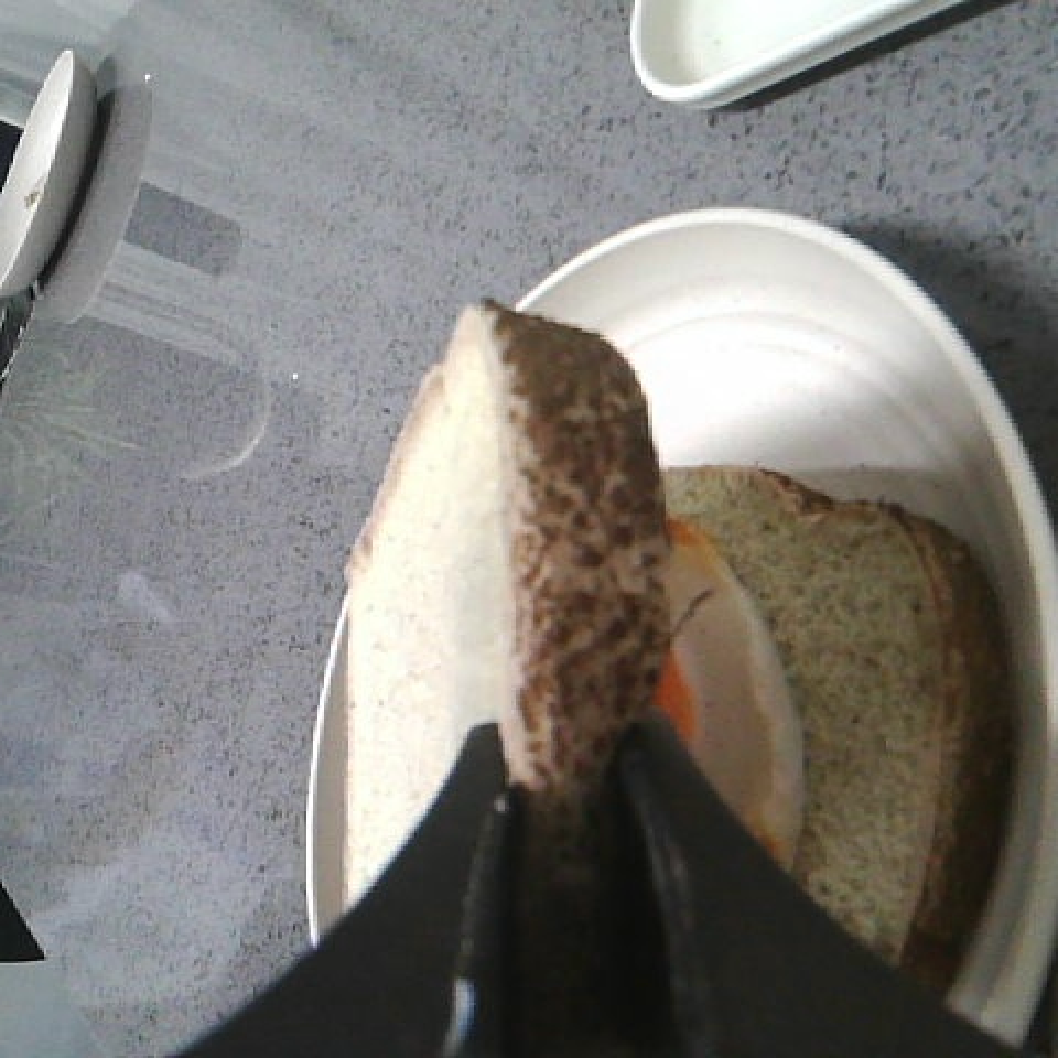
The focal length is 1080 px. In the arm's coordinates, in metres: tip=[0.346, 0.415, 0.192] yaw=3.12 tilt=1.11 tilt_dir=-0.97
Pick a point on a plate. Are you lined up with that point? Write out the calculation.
Plate: at (781, 347)
Going straight down, the gripper lands at: (919, 850)
Offset right in the picture ≈ -0.020 m
Offset up in the picture ≈ 0.099 m
Picture right, in the arm's axes = (cos(yaw), sin(yaw)) = (cos(3.12), sin(3.12)) = (-1.000, 0.022)
Picture up, in the arm's axes = (-sin(yaw), cos(yaw)) = (-0.022, -1.000)
Move = offset right * picture right + offset up * picture up = -0.020 * (-1.000, 0.022) + 0.099 * (-0.022, -1.000) = (0.018, -0.099) m
Goal = tip + move = (0.346, 0.415) + (0.018, -0.099) = (0.364, 0.316) m
Length of the move = sqrt(0.018^2 + (-0.099)^2) = 0.101 m
Lined up (within 0.02 m)? 0.101 >= 0.02, so no
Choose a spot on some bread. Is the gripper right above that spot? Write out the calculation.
Bread: at (876, 600)
Going straight down, the gripper lands at: (919, 850)
Offset right in the picture ≈ 0.001 m
Offset up in the picture ≈ 0.036 m
Picture right, in the arm's axes = (cos(yaw), sin(yaw)) = (cos(3.12), sin(3.12)) = (-1.000, 0.022)
Picture up, in the arm's axes = (-sin(yaw), cos(yaw)) = (-0.022, -1.000)
Move = offset right * picture right + offset up * picture up = 0.001 * (-1.000, 0.022) + 0.036 * (-0.022, -1.000) = (-0.002, -0.036) m
Goal = tip + move = (0.346, 0.415) + (-0.002, -0.036) = (0.344, 0.379) m
Length of the move = sqrt((-0.002)^2 + (-0.036)^2) = 0.036 m
Lined up (within 0.02 m)? 0.036 >= 0.02, so no
